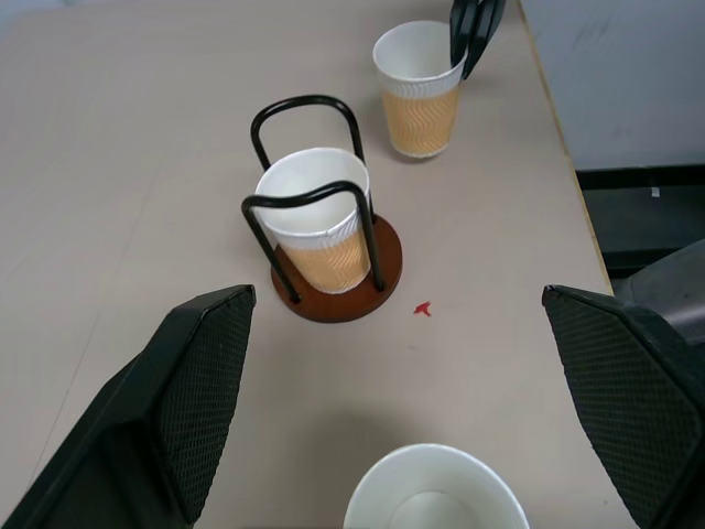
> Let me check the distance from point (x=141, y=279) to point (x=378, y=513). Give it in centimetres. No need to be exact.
27cm
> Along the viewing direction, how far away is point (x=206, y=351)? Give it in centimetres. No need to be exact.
7cm
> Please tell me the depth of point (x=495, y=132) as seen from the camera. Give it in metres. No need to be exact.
0.39m
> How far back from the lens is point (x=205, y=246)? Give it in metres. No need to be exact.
0.37m
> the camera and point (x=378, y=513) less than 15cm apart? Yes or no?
no
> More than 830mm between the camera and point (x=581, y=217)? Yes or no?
no
